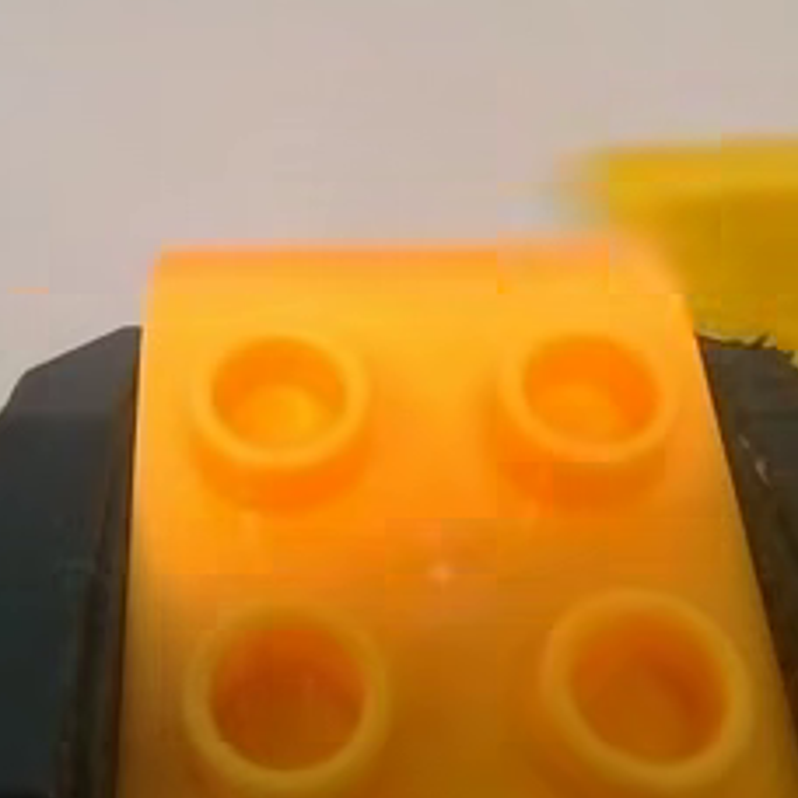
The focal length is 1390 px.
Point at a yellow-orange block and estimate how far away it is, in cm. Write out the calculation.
Location: (460, 628)
Edge pixels: (136, 584), (752, 572)
Apparent span = √((752 - 136)² + (584 - 572)²) = 616 px
True span ≈ 3.2 cm
Depth = focal length × true span / apparent span = 1390 × 3.2 / 616 = 7.2 cm
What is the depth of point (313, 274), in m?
0.08
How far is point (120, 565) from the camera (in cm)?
7.2
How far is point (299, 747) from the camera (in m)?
0.07
